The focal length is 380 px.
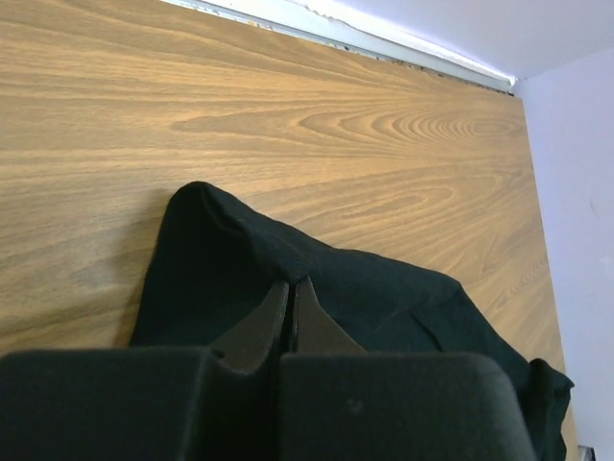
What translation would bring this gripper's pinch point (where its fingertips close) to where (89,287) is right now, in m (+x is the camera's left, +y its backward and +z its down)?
(0.095, -0.020, 0.007)

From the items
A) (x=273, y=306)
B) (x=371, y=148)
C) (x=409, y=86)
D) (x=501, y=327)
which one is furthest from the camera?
(x=501, y=327)

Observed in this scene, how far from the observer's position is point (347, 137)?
312mm

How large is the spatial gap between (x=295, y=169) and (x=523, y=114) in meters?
0.60

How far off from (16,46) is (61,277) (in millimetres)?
100

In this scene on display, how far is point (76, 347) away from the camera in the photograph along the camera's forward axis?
164 millimetres

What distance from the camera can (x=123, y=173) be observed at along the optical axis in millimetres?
184

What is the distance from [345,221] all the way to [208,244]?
5.06 inches

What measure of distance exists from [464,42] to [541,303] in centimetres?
45.4

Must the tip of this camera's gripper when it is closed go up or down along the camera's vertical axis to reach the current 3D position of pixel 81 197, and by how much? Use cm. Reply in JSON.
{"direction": "up", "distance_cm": 3.4}

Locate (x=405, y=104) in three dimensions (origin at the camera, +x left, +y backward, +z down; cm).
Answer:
(-9.8, -38.4, -13.5)

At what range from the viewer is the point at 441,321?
0.40 meters

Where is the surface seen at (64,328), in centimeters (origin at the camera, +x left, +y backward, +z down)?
(10.7, -16.2, 4.0)

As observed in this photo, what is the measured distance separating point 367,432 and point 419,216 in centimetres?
37.1

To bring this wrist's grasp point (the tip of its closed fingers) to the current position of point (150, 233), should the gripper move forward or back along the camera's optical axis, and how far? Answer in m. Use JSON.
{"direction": "forward", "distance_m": 0.042}

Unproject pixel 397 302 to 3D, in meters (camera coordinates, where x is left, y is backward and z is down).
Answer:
(-0.077, -0.331, 0.058)

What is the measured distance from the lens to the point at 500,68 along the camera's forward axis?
24.46 inches

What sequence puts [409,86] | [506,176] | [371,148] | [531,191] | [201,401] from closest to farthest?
[201,401] → [371,148] → [409,86] → [506,176] → [531,191]

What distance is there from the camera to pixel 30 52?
162mm

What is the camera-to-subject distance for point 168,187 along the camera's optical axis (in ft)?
0.66

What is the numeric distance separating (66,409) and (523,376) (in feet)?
1.96

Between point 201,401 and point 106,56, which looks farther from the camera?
point 106,56

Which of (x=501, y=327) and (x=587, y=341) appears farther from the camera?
(x=587, y=341)

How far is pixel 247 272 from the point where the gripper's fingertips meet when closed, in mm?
64

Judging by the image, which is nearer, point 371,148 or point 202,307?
point 202,307

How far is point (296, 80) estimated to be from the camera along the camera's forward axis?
276mm

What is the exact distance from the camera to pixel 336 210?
293mm
